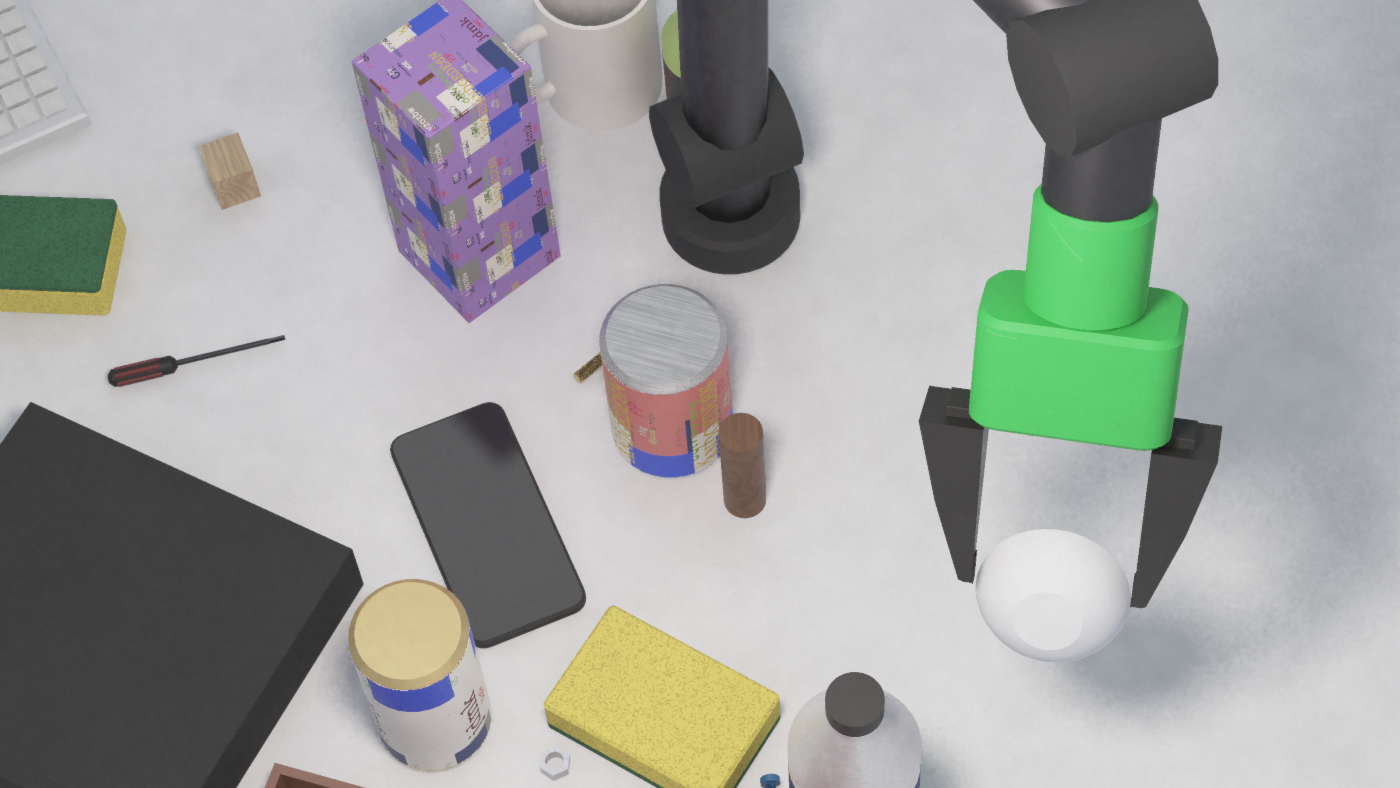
Order the bottle at <854, 738> and the phone at <488, 524> by distance to the camera: which is closest?
Options: the bottle | the phone
the bottle
Distance between the bottle at <854, 738> and point <1046, 311> please
Options: 0.13 m | 0.25 m
0.25 m
How far do you reckon the nut at <553, 754> is from the mug at <596, 59>?
Options: 0.06 m | 0.23 m | 0.12 m | 0.44 m
0.44 m
Order the mug at <596, 59> and point <1002, 380> by distance to the camera: which is closest?
Options: the mug at <596, 59> | point <1002, 380>
point <1002, 380>
the depth at the nut at <553, 754>?
Options: 1.11 m | 1.65 m
1.65 m
Depth-wise, which is further back, point <1046, 311> or point <738, 263>?
Options: point <738, 263> | point <1046, 311>
point <738, 263>
What's the range from the camera to point <4, 482>?
Options: 1.70 m | 1.21 m
1.70 m
